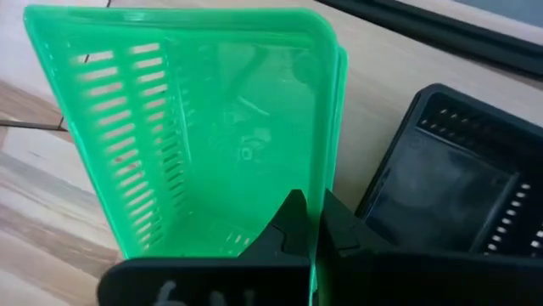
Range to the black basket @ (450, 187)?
About 22.4 cm.
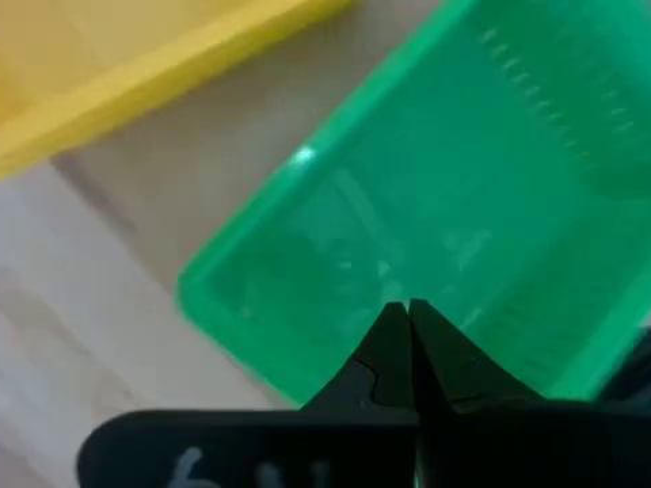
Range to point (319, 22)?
About 21.4 cm.
